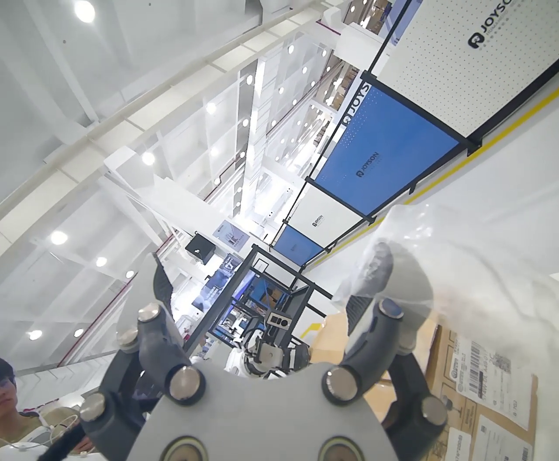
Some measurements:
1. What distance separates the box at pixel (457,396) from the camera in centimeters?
18.2
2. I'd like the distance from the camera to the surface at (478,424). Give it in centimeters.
17.4
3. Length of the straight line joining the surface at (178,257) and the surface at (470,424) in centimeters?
553.9
